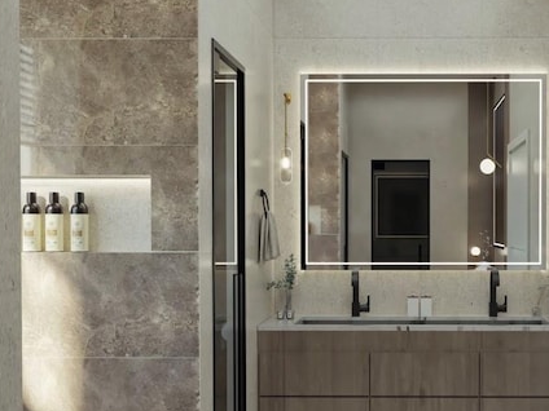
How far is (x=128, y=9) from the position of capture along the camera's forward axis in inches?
121

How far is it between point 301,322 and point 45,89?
2246 millimetres

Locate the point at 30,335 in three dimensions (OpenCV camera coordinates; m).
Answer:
(-0.92, 0.49, 3.11)

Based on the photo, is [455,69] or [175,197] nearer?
[175,197]

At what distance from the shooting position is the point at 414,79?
4955 millimetres

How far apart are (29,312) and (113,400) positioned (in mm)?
458

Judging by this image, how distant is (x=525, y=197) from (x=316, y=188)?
1.22m

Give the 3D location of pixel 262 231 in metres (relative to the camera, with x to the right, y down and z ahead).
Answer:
(-0.07, 0.14, 4.40)

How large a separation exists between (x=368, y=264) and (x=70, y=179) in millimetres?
2253

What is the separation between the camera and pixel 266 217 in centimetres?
442

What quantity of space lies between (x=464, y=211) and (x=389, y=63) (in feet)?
3.25

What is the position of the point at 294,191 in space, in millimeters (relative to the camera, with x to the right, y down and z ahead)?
(120, -81, 4943)

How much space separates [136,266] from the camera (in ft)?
10.0

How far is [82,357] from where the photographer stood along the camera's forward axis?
10.2 ft

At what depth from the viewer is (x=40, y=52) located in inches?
123

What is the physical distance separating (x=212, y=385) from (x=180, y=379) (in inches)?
11.6

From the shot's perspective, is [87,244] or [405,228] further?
[405,228]

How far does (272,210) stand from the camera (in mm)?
4914

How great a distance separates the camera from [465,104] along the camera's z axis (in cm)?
496

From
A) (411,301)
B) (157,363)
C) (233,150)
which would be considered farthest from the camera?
(411,301)

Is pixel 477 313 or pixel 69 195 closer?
pixel 69 195

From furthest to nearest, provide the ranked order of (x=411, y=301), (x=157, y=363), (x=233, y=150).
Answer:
1. (x=411, y=301)
2. (x=233, y=150)
3. (x=157, y=363)

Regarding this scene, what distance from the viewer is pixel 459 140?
16.3 feet
